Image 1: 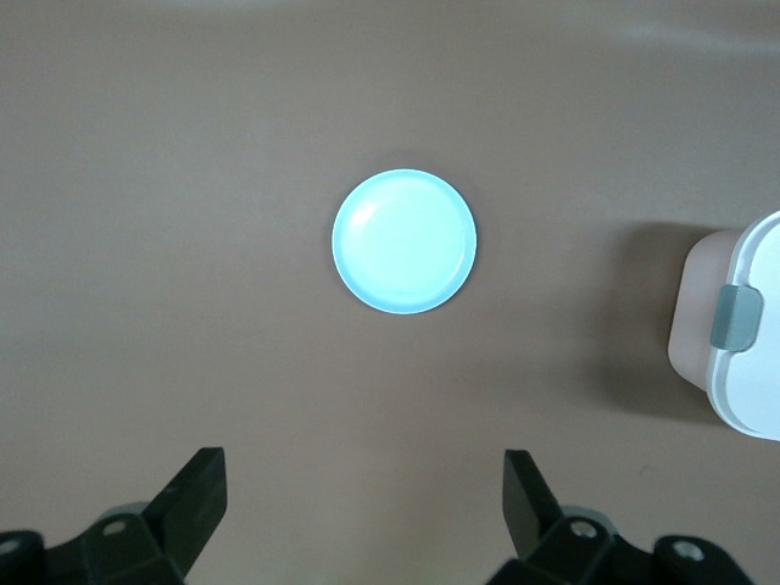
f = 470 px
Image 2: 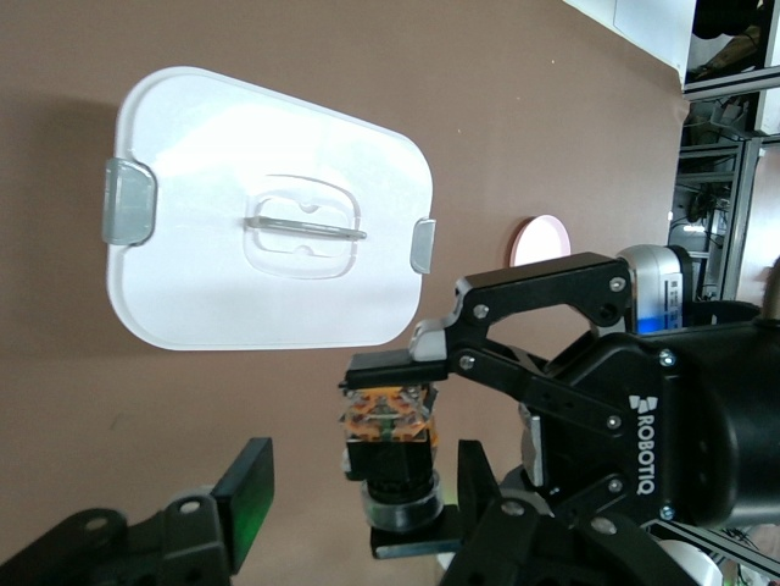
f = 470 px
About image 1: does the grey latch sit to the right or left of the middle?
right
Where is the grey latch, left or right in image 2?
left
